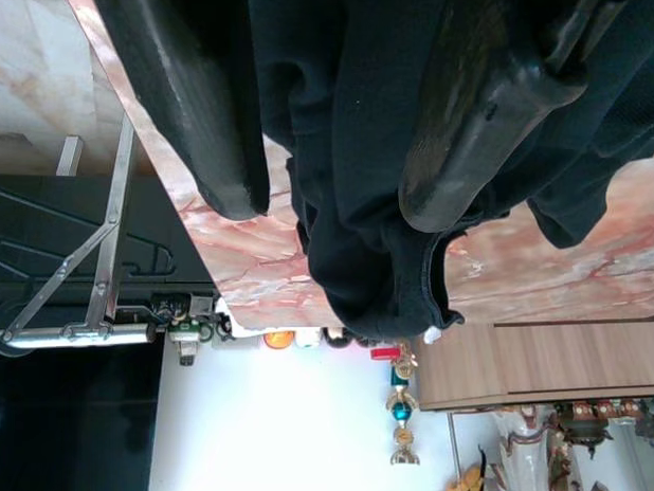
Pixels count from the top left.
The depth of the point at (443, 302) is 0.193 m.
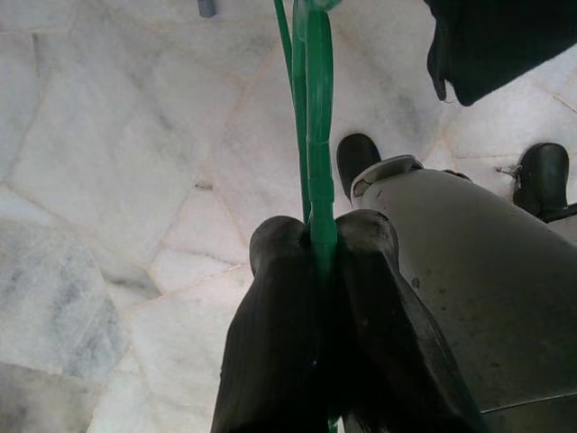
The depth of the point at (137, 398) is 0.759 m.
